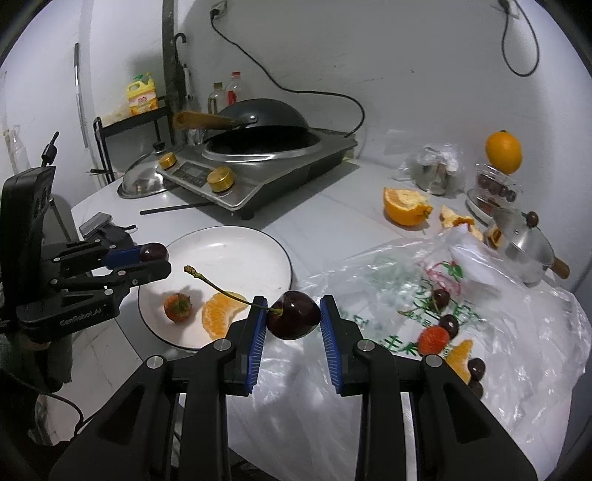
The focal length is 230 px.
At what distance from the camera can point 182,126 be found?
0.27m

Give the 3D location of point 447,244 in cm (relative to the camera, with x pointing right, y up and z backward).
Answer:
(16.5, -0.2, -20.4)

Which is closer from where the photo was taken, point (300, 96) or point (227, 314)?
point (227, 314)

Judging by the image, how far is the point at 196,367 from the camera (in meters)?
0.06

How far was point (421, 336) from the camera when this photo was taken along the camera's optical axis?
18.9 centimetres

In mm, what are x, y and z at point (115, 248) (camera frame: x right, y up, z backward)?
(-169, -5, -170)

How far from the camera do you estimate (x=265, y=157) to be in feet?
1.27

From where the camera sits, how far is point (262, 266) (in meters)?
0.28

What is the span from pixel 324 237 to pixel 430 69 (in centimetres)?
53.2

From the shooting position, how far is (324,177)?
1.733ft

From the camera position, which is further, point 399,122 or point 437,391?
point 399,122

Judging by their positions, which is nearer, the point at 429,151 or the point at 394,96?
the point at 429,151

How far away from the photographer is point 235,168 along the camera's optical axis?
1.204 ft

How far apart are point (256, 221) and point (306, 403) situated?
0.29 metres

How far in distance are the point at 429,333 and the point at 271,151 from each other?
0.38 meters

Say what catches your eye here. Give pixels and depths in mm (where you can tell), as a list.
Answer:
- whole orange (503,153)
- strawberry (178,306): 206 mm
- plastic bag (500,333)
- half-peeled orange (406,205): 342 mm
- orange segment (221,313): 210 mm

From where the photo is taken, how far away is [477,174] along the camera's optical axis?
0.38 meters

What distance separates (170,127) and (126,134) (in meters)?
0.27
